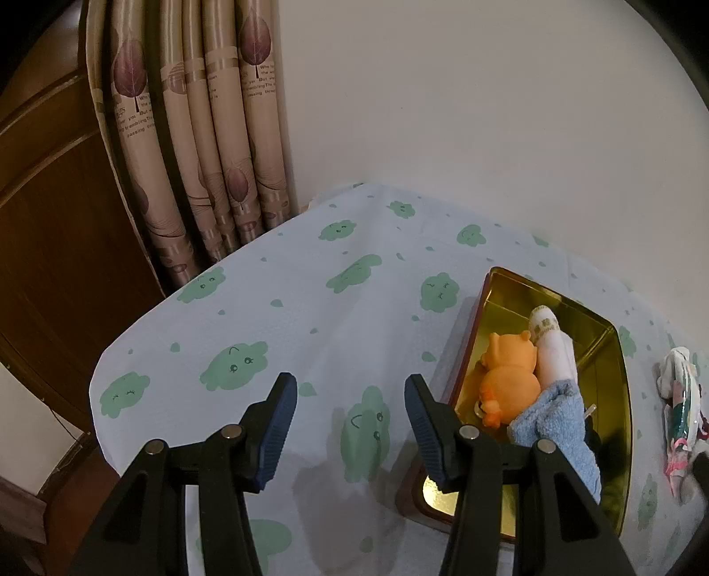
the orange plush at 510,377 to the surface at 461,181 straight line:
38.6 centimetres.
true distance the surface at 146,296 to the pale wall at 488,111:
75.3 centimetres.
the blue towel distance to camera:
11.7 centimetres.
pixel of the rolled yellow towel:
Not in frame.
the white rolled sock observed depth:
17.3 centimetres.
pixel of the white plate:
No white plate in this image.
